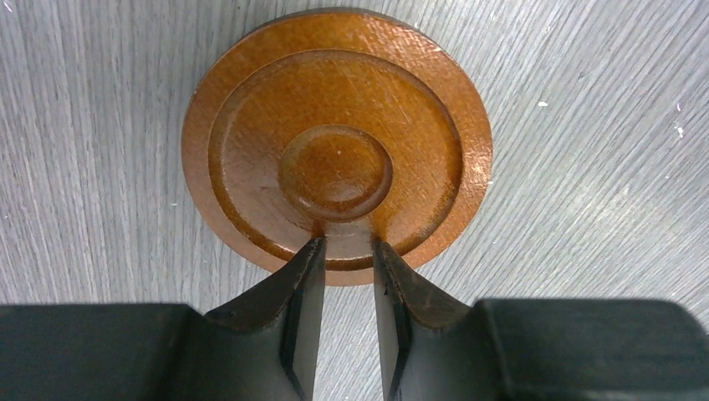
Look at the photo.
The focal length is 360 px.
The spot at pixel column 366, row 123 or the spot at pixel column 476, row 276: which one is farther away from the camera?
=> the spot at pixel column 476, row 276
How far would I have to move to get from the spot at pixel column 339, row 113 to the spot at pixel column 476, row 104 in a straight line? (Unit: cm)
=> 4 cm
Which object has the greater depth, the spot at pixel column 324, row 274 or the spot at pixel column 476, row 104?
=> the spot at pixel column 324, row 274
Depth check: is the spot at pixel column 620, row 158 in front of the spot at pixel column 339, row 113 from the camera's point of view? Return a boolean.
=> false
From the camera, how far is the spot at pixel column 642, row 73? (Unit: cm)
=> 12 cm
